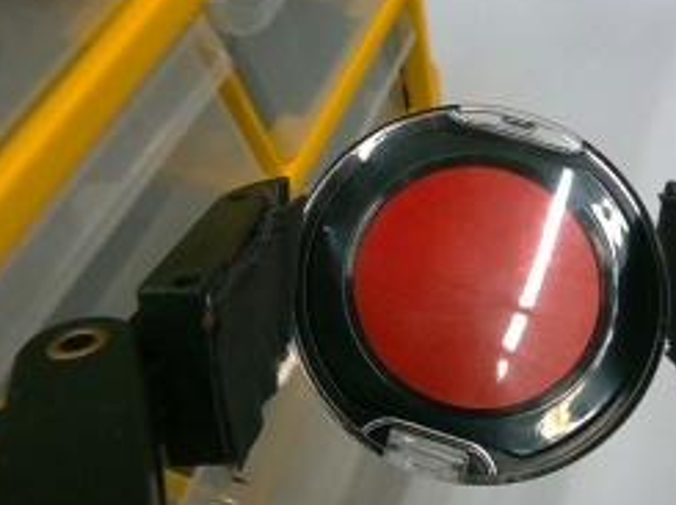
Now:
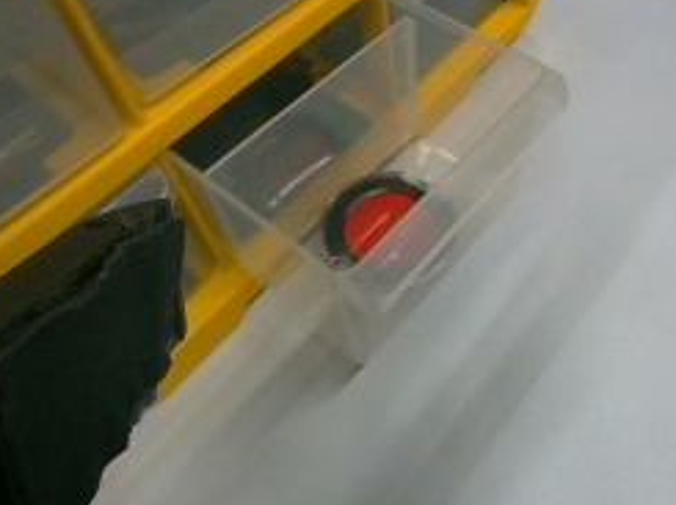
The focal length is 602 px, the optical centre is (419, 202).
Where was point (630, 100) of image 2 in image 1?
hidden
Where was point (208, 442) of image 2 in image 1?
out of view
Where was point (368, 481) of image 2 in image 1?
out of view
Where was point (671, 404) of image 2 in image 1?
out of view
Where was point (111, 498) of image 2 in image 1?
out of view
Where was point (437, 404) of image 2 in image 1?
out of view
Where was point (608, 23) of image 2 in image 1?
[513, 93]
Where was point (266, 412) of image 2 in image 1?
out of view
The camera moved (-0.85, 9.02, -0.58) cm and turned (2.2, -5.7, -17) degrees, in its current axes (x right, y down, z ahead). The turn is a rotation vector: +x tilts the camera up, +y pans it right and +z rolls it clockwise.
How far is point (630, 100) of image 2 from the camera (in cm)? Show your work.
Same point in image 1: hidden, so can't triangulate
Depth by eye ≈ 36.0 cm
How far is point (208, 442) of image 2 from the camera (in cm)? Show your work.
Same point in image 1: out of view, so can't triangulate
Depth by eye ≈ 25.2 cm
